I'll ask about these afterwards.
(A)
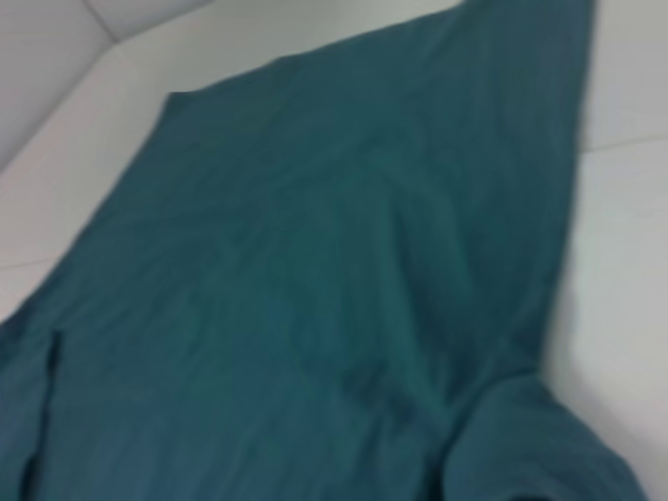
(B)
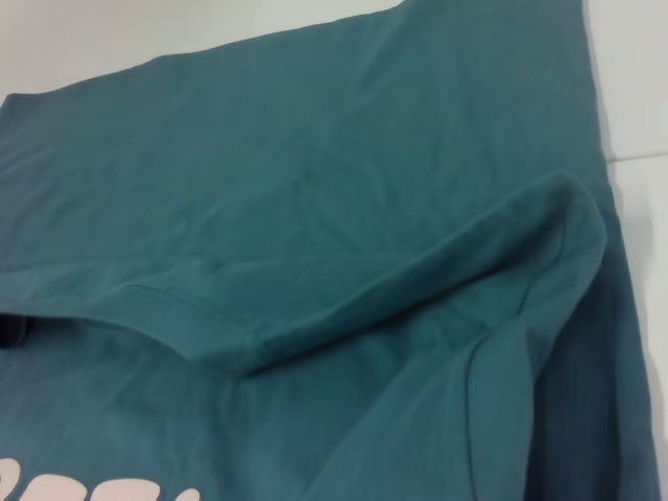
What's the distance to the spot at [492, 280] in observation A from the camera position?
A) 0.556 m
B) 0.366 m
B)
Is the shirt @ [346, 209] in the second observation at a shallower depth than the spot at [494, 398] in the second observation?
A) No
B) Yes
A)
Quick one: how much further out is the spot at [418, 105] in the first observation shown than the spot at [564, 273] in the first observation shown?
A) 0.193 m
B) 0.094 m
A)
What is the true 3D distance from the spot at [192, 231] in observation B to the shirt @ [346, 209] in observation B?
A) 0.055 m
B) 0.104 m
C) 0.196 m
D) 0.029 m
B)
